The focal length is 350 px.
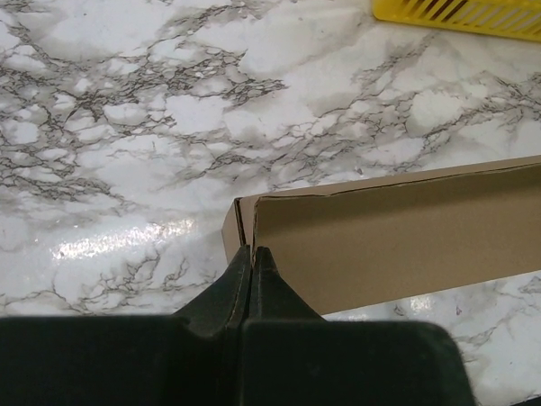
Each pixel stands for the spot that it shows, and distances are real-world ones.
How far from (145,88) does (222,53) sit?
0.09 meters

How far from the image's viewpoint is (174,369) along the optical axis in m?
0.04

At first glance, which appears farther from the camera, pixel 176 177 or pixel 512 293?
pixel 512 293

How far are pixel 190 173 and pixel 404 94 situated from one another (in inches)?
10.01

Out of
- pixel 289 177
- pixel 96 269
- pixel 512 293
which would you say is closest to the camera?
pixel 96 269

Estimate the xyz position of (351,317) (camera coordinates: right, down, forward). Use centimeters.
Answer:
(8.2, 11.6, 35.3)

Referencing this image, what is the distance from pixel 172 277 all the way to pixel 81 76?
0.21 metres

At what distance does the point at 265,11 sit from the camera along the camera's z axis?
0.39 metres

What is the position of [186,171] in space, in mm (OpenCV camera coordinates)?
(-82, -31, 347)

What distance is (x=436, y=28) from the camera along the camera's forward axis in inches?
16.51

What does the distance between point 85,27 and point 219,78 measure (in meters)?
0.14

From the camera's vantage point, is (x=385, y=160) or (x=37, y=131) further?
(x=385, y=160)

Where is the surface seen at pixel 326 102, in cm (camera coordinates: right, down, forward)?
(6.0, -10.8, 38.2)

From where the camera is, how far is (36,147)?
12.87 inches

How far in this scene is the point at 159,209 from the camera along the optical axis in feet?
1.11

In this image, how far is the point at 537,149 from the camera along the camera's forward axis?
41.9 cm

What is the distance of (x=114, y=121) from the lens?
0.34 metres

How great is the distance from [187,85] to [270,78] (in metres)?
0.09

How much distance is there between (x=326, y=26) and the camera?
39.5cm

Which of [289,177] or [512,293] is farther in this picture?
[512,293]

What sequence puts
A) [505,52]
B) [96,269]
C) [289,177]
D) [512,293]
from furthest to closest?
1. [505,52]
2. [512,293]
3. [289,177]
4. [96,269]

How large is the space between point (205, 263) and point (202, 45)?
0.22 meters

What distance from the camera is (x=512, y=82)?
0.43 meters
